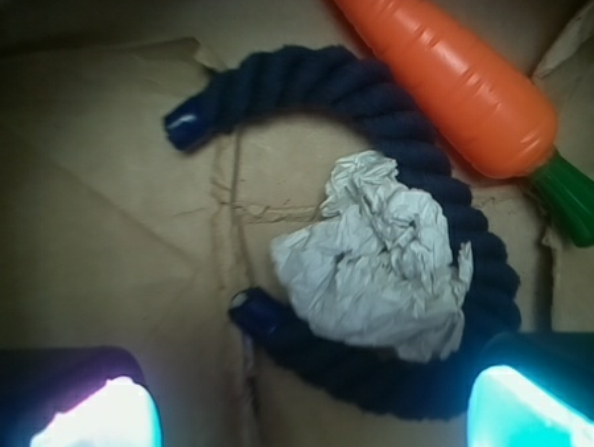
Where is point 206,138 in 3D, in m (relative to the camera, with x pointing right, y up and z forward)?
(-0.029, 0.028, 0.141)

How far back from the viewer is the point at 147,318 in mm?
142

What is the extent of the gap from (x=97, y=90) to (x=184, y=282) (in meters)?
0.069

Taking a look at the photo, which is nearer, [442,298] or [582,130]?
[442,298]

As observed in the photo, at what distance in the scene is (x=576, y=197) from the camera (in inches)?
5.05

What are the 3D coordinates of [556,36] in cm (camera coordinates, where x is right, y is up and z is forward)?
(8.8, 6.3, 14.2)

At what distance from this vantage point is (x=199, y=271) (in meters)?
0.142

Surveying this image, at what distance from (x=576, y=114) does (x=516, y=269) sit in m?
0.057

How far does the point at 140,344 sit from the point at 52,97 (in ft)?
0.285

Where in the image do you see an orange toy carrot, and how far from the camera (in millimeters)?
[442, 62], 123 millimeters

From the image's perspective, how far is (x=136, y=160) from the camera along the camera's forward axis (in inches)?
5.59

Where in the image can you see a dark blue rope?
(474, 245)

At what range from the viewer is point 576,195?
0.128 meters

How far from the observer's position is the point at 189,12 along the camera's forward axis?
139mm

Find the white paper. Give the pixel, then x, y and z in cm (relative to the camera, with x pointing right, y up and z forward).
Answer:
[378, 254], at (2.1, -0.8, 11.5)

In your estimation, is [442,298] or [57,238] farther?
[57,238]

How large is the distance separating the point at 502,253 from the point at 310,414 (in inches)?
3.17

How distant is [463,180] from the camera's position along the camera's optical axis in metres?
0.146

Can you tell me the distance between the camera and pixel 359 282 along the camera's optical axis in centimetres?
11.3
